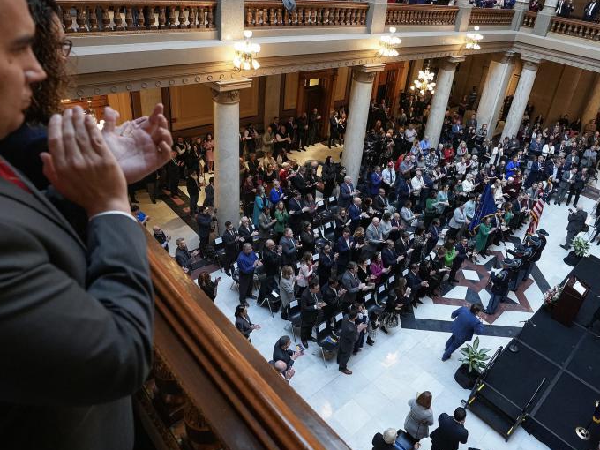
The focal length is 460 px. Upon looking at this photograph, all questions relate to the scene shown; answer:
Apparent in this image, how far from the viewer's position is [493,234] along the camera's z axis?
1153cm

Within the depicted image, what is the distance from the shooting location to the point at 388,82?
68.8 ft

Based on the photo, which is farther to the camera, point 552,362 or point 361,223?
point 361,223

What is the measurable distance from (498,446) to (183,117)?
12.0 metres

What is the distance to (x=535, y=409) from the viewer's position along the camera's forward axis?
7.45 meters

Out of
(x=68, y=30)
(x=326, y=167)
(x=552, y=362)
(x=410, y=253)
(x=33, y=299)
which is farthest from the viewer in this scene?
(x=326, y=167)

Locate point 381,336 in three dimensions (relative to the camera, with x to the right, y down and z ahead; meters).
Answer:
(1.54, 2.10, 8.82)

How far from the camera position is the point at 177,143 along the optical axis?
514 inches

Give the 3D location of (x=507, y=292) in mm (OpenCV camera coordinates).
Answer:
(4473, 1445, 10034)

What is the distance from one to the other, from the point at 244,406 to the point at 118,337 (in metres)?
0.58

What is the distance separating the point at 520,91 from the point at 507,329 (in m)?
11.1

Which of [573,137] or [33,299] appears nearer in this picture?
[33,299]

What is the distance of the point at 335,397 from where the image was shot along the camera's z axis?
7505mm

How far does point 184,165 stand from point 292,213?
13.7 ft

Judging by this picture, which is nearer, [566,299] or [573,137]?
[566,299]

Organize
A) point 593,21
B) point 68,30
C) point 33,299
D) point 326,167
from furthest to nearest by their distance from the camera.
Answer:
point 593,21 → point 326,167 → point 68,30 → point 33,299

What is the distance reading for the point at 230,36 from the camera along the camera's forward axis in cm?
891

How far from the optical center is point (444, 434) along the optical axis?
6.13m

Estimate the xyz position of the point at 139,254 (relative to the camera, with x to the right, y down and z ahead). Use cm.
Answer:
(-33, 6, 96)

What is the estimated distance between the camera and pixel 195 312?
1.42 m

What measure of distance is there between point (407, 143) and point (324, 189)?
4.57m

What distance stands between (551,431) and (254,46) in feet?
27.4

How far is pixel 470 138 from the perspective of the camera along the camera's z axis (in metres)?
16.8
